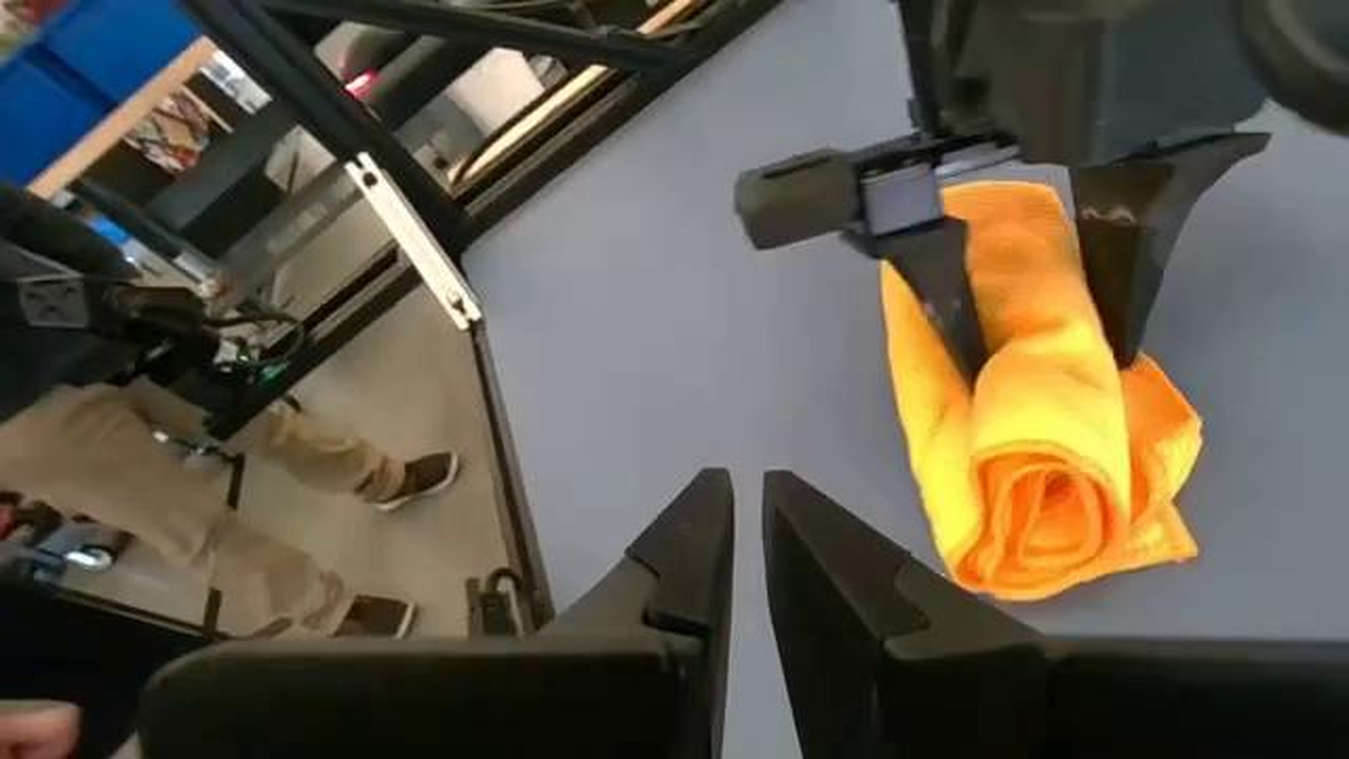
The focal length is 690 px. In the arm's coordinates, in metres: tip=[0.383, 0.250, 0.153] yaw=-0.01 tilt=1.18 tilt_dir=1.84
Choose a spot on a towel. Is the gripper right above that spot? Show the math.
Towel: at (1044, 422)
Where the gripper would land: (1007, 740)
Error right in the image ≈ 0.045 m
Error up in the image ≈ 0.071 m
Image right, in the arm's axes = (cos(yaw), sin(yaw)) = (cos(-0.01), sin(-0.01)) = (1.000, -0.010)
Image up, in the arm's axes = (-sin(yaw), cos(yaw)) = (0.010, 1.000)
Move = error right * image right + error up * image up = 0.045 * (1.000, -0.010) + 0.071 * (0.010, 1.000) = (0.046, 0.071) m
Target = tip + move = (0.383, 0.250) + (0.046, 0.071) = (0.429, 0.321) m
Distance to move = sqrt(0.046^2 + 0.071^2) = 0.085 m
Lined up (within 0.02 m)? 0.085 >= 0.02, so no
